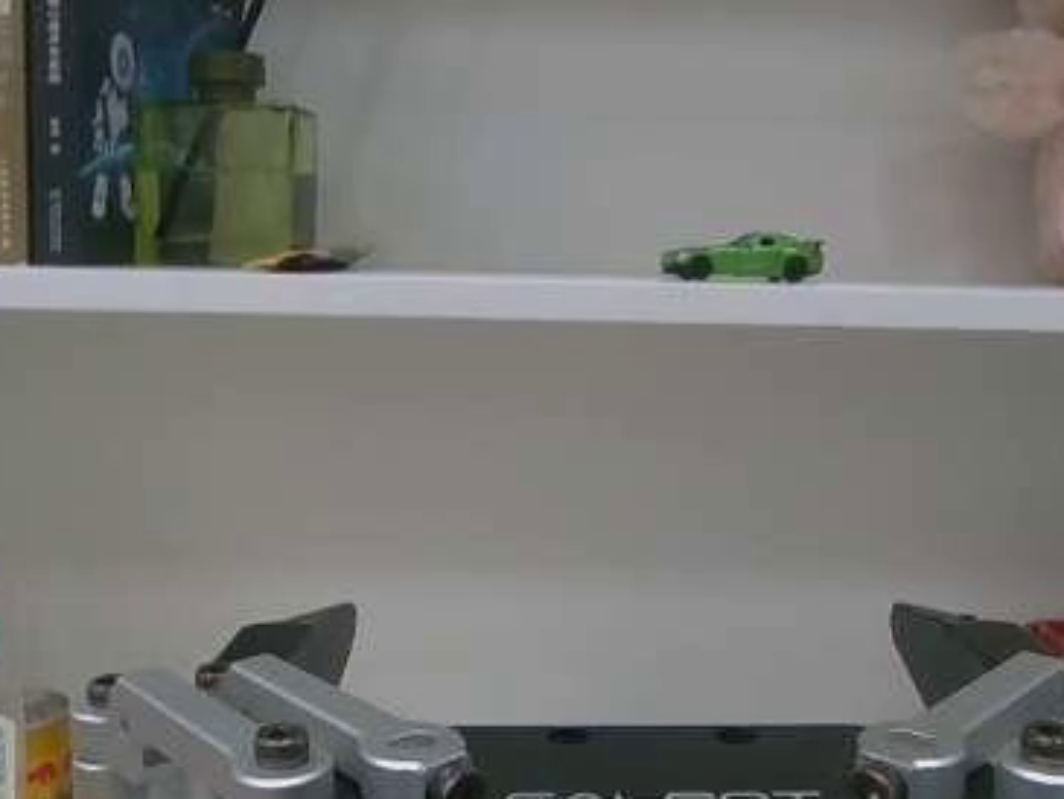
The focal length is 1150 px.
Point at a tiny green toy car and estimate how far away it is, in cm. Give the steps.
Pixel: (753, 258)
Opposite edges: (663, 258), (823, 258)
Size in pixels = 823 − 663 = 160 px
Physical size ≈ 8.2 cm
Distance from the camera = focal length × physical size / size in pixels = 1150 × 8.2 / 160 = 58.9 cm
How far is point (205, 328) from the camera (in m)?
0.754
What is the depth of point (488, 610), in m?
0.776
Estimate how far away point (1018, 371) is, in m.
0.770
